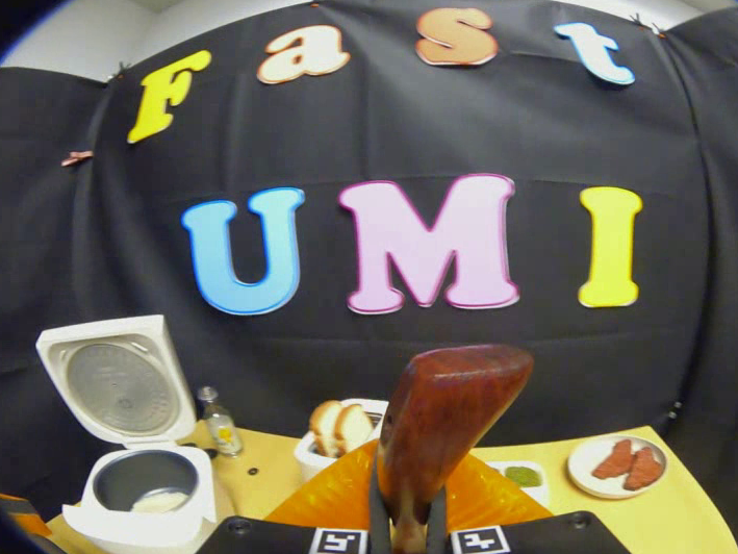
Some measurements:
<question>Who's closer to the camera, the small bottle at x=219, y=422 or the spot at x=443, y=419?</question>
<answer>spot at x=443, y=419</answer>
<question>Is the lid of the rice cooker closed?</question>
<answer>No, the rice cooker's lid is open.</answer>
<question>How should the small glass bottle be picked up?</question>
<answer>Gently, upright, around its body.</answer>
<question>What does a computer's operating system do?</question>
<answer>It manages the computer's hardware and lets other programs run.</answer>
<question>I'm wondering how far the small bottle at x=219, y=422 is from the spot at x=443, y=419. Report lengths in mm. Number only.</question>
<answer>684</answer>
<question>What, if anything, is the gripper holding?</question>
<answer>The gripper is holding a glossy reddish-brown object that looks like a wooden handle.</answer>
